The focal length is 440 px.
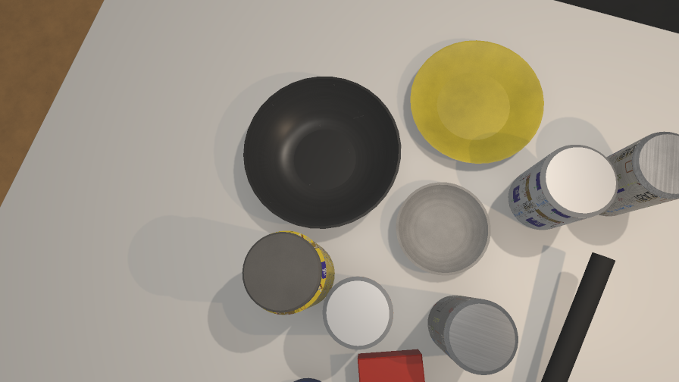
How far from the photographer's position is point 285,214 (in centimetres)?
51.9

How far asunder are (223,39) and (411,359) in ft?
1.557

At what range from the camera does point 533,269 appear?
1.718ft

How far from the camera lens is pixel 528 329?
51.1 cm

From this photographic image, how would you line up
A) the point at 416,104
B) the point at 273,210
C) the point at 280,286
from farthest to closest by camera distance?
the point at 416,104
the point at 273,210
the point at 280,286

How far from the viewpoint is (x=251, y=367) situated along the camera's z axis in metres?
0.522

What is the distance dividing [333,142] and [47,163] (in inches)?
15.08

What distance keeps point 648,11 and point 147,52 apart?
0.809 metres

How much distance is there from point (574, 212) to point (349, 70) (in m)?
0.322

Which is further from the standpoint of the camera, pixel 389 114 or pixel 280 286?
pixel 389 114

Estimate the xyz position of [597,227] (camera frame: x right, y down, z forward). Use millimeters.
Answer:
(307, 44, 528)

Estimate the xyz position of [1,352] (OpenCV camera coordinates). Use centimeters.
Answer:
(-41.5, 19.7, 54.4)

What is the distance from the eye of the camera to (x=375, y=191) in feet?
1.732

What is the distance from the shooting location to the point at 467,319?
1.317 ft

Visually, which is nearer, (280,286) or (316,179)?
(280,286)

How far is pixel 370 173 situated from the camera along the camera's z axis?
1.796 ft

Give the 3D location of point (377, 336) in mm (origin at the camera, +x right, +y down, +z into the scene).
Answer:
(35, 133, 403)

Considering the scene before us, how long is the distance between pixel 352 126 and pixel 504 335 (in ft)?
0.988

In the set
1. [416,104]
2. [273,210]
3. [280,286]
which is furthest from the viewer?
[416,104]

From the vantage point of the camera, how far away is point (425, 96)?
1.844ft

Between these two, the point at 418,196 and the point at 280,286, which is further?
the point at 418,196

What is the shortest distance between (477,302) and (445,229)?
5.57 inches

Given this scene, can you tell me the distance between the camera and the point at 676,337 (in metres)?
0.499
